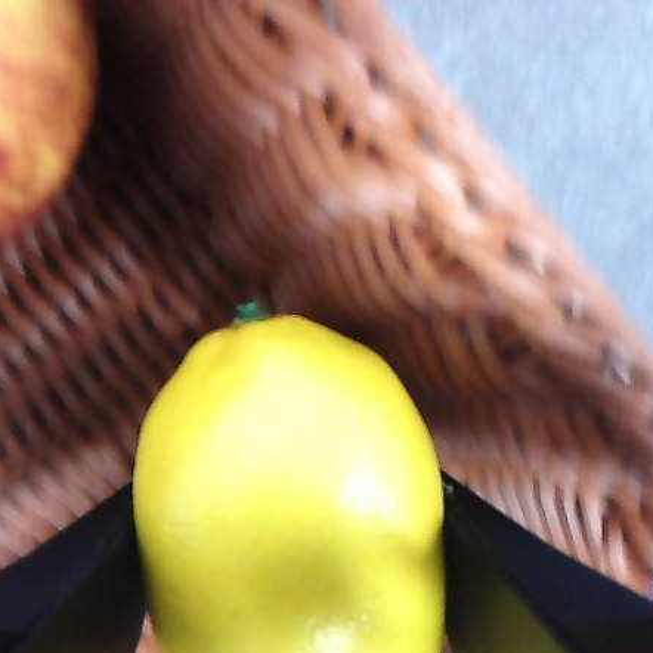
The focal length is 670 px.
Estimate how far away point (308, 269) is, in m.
0.124
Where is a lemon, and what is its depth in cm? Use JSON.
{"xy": [288, 483], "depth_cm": 9.3}
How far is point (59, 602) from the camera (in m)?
0.085
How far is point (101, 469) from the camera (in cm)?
14.9
